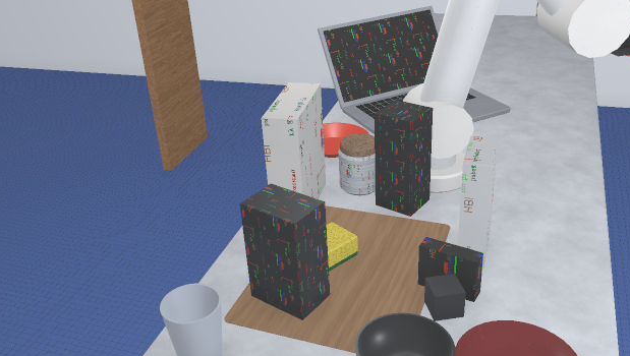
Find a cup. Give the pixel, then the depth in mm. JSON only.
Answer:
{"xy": [197, 335], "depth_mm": 787}

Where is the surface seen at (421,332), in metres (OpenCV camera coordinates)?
(0.139, 0.201, 0.854)

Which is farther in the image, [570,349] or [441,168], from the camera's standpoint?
[441,168]

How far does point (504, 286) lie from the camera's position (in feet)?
3.148

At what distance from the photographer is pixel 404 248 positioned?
3.453 ft

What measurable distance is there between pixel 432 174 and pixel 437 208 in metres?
0.069

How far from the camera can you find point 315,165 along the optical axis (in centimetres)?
115.4

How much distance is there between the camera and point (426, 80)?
115.5 centimetres

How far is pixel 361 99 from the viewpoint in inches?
61.45

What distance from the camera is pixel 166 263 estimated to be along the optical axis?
7.414ft

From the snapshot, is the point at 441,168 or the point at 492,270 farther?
the point at 441,168

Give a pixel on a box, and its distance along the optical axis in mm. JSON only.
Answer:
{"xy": [295, 139], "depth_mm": 1037}

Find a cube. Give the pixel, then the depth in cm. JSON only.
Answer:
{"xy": [445, 297], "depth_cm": 88.4}

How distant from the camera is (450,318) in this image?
0.904m

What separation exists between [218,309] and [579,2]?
0.698 m

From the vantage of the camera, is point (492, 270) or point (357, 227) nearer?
point (492, 270)

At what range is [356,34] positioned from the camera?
1576mm

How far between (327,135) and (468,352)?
0.689 m

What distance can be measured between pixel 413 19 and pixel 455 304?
3.079 ft

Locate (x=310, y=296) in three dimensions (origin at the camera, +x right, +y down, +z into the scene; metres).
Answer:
(-0.006, 0.167, 0.915)
